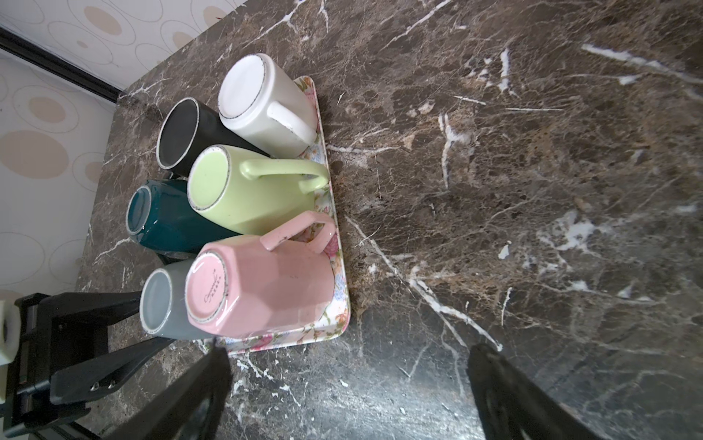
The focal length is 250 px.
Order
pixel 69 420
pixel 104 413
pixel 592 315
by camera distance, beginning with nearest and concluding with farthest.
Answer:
pixel 592 315 < pixel 69 420 < pixel 104 413

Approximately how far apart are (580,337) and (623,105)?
15.9cm

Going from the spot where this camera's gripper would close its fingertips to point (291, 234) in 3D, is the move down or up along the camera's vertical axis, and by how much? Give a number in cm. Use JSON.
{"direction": "up", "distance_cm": 3.9}

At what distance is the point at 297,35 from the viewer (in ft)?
1.197

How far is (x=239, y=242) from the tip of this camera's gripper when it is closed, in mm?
117

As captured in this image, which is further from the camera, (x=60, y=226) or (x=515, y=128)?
(x=60, y=226)

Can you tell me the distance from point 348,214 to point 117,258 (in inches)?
20.76

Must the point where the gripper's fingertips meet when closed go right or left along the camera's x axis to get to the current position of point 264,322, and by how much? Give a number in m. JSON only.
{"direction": "left", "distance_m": 0.062}

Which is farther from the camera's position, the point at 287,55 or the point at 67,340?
the point at 287,55

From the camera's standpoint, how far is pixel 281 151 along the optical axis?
296 millimetres

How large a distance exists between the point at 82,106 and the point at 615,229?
1.061m

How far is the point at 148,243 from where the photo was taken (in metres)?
0.232

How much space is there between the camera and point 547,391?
0.169 m

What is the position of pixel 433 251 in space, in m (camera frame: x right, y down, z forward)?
(0.075, 0.027, 0.220)

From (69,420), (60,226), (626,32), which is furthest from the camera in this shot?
(60,226)

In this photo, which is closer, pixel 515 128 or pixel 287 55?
pixel 515 128

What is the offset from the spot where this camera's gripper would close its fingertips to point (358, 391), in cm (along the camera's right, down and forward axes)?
(0.7, 9.8, 13.2)

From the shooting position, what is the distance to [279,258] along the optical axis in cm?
19.0

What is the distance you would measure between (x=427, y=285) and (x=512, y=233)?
0.256 feet

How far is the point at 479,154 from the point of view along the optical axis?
8.56 inches

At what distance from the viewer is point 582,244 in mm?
175

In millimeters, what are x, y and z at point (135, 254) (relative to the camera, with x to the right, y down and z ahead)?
(-406, 64, 463)

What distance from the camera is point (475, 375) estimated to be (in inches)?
3.60

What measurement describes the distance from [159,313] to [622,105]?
39.9 cm

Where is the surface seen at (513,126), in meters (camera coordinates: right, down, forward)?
(0.139, -0.073, 0.209)

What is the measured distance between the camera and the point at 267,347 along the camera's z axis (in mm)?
262

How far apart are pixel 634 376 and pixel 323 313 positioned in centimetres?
22.5
